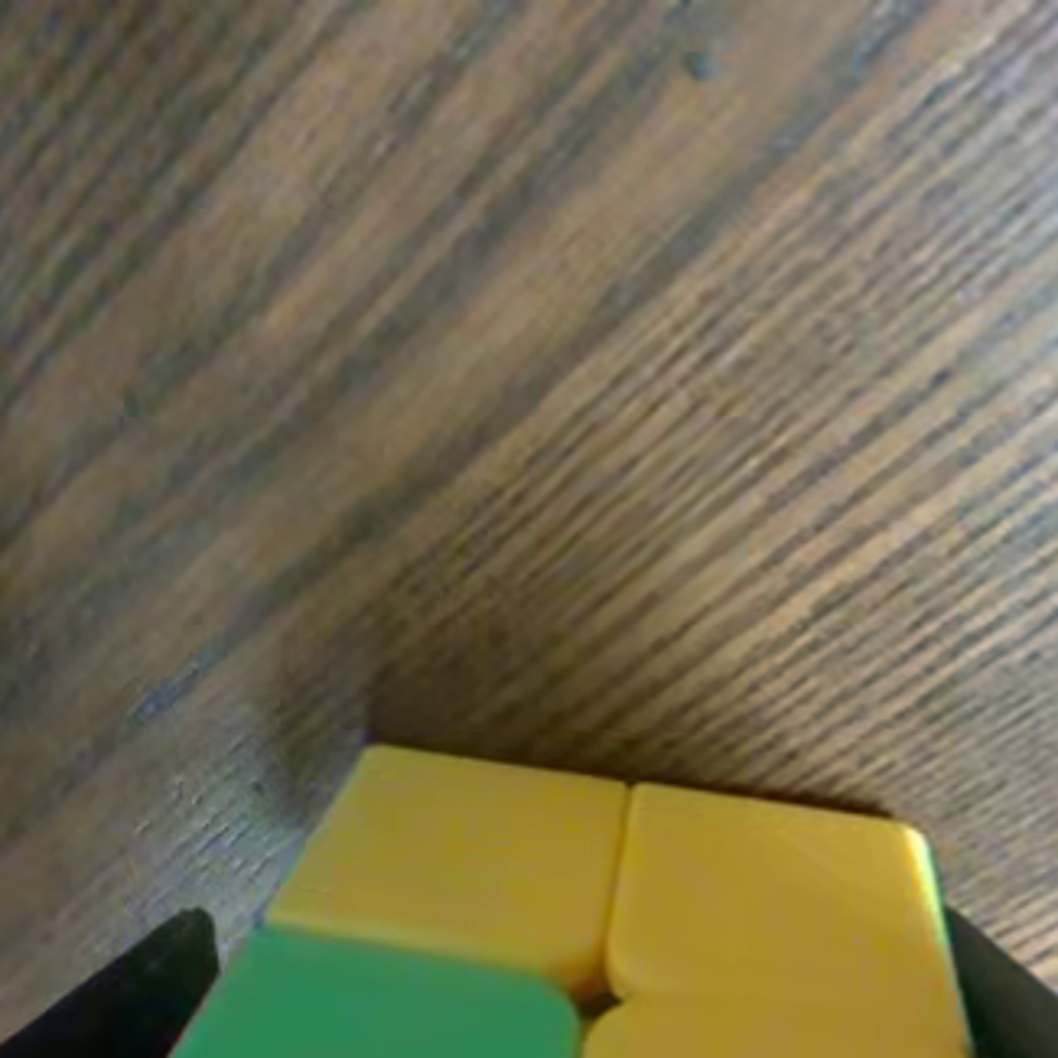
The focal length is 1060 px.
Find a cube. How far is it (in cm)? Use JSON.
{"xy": [457, 864], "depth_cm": 7.9}
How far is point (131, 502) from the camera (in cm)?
9.4
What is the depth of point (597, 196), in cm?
7.7
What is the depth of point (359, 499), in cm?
8.9
